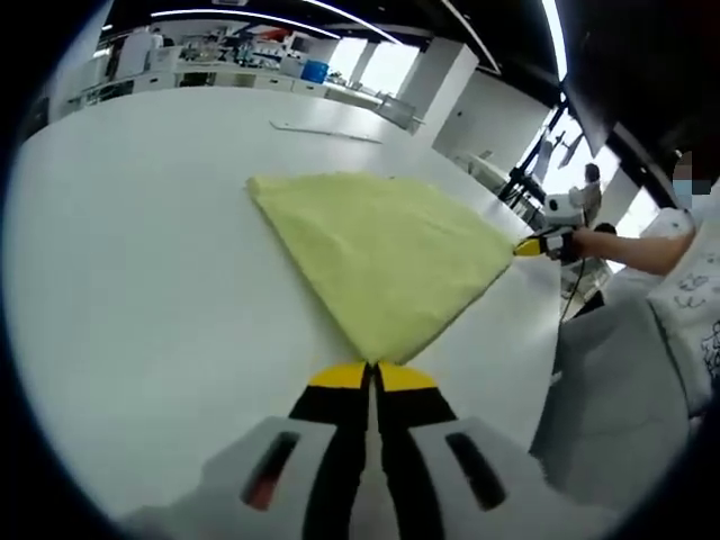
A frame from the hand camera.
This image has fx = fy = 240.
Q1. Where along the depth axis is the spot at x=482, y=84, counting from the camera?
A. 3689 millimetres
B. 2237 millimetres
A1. A

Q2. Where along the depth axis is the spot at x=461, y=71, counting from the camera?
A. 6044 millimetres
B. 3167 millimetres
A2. B

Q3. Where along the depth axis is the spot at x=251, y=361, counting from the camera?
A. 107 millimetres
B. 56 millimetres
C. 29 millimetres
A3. A

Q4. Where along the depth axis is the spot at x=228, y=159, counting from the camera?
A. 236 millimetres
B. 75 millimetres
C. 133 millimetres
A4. A

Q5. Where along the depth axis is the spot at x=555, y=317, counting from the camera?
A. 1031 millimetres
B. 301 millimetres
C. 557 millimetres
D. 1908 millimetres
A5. B

